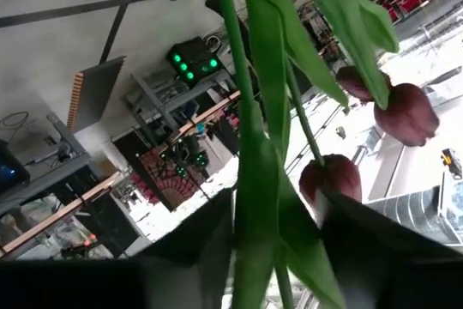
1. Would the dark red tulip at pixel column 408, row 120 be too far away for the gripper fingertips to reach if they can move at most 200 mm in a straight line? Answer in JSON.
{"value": false}
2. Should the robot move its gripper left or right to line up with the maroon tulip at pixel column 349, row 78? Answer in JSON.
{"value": "right"}
